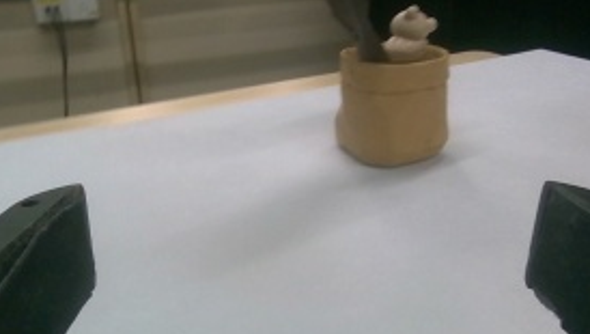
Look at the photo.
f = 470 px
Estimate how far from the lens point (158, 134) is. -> 15.6 inches
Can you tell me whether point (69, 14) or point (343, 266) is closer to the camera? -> Point (343, 266)
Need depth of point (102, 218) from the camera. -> 11.1 inches
